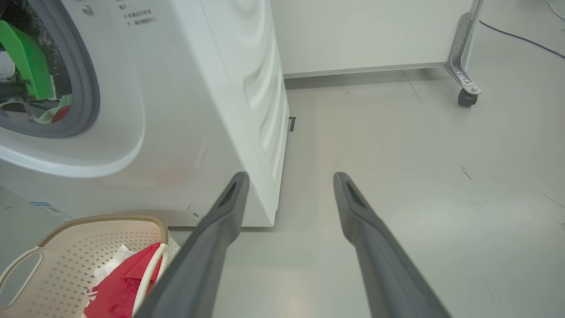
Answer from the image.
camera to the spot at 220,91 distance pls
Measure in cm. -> 25.7 centimetres
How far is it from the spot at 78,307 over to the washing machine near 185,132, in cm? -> 47.7 centimetres
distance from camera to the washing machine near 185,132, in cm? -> 28.1 centimetres
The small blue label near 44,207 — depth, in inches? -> 20.4 inches
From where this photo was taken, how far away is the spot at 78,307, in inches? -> 17.3 inches
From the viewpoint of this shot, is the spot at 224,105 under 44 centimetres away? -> Yep
